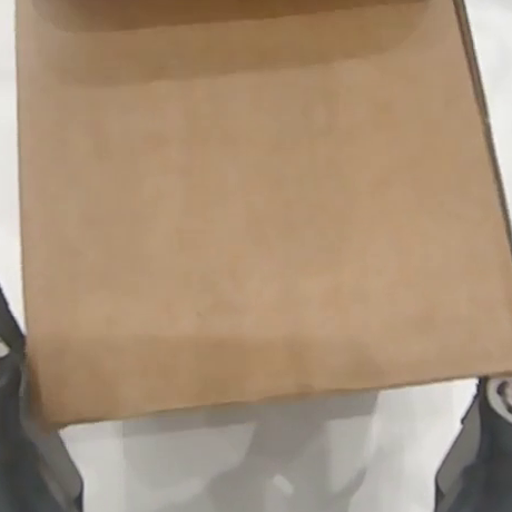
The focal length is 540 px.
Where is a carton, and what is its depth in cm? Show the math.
Location: (261, 198)
Opposite edges: (19, 193), (494, 140)
Span in pixels = √((494 - 19)² + (193 - 140)²) = 478 px
Real span ≈ 8.6 cm
Depth = focal length · real span / span in pixels = 540 · 8.6 / 478 = 9.7 cm
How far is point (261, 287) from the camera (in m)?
0.087
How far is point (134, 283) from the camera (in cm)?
8.6
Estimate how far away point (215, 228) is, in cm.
8.9
